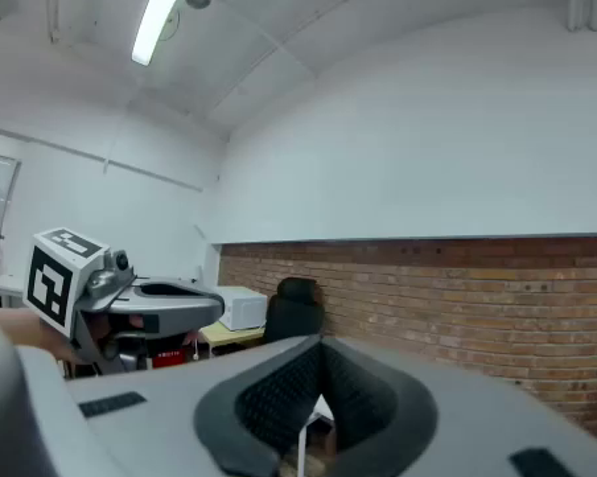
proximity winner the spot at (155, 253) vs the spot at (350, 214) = the spot at (350, 214)
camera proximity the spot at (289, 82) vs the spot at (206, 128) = the spot at (289, 82)
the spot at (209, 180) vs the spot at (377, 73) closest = the spot at (377, 73)
